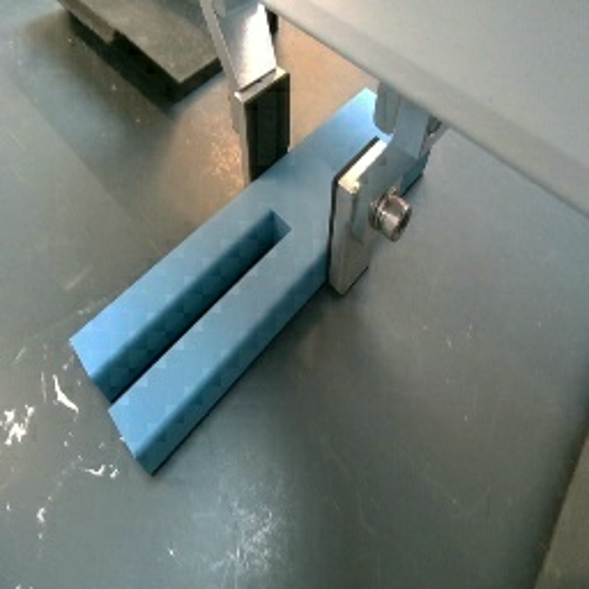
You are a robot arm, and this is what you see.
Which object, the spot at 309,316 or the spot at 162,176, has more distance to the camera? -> Between the spot at 309,316 and the spot at 162,176, the object deeper in the scene is the spot at 162,176.
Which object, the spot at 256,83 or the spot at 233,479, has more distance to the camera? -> Between the spot at 256,83 and the spot at 233,479, the object deeper in the scene is the spot at 256,83.
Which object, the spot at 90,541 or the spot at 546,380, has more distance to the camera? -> Between the spot at 90,541 and the spot at 546,380, the object deeper in the scene is the spot at 546,380.
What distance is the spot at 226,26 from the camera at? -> The camera is separated from the spot at 226,26 by 12.7 cm.
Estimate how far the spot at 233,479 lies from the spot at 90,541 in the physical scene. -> Going straight from the spot at 90,541 to the spot at 233,479 covers 4.2 cm.
